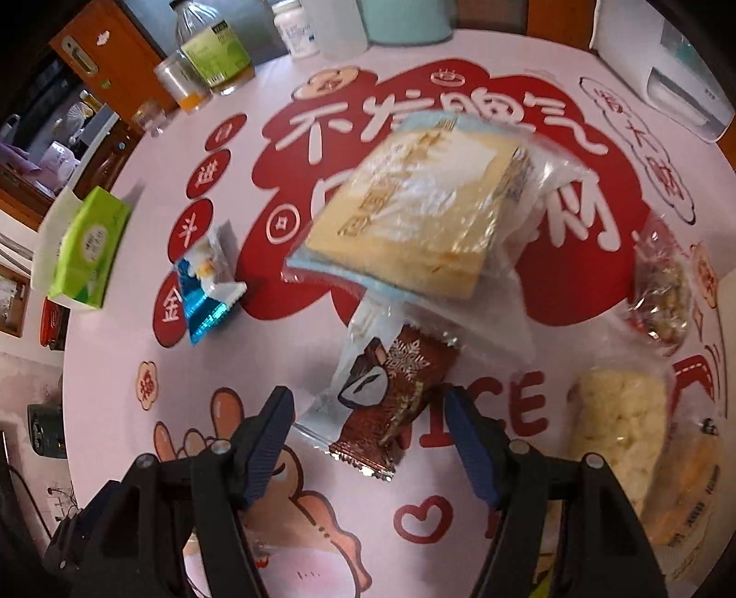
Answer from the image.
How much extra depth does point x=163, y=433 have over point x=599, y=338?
roughly 3.7 cm
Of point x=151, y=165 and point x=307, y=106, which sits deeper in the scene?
point x=151, y=165
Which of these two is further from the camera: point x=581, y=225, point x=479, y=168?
point x=581, y=225
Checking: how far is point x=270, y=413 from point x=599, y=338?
roughly 16.3 cm
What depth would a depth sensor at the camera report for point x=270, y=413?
roughly 9.5 cm
